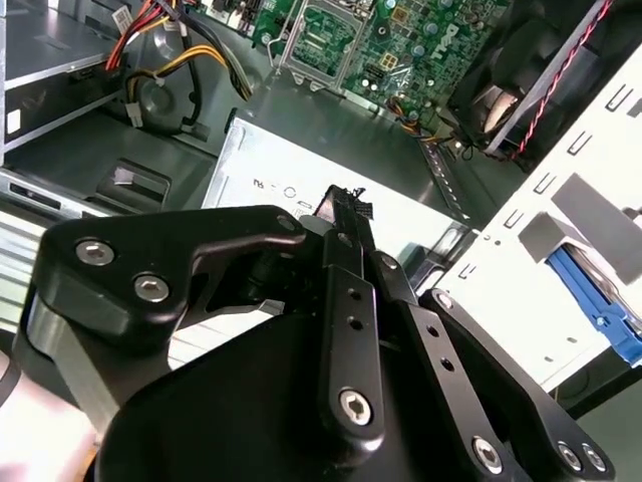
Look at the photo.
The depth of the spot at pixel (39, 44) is 0.244 m.
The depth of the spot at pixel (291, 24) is 0.287 m.
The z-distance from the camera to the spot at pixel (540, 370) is 0.509 m.
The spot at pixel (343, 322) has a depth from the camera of 0.081 m.
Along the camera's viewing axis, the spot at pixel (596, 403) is 1.700 m out.
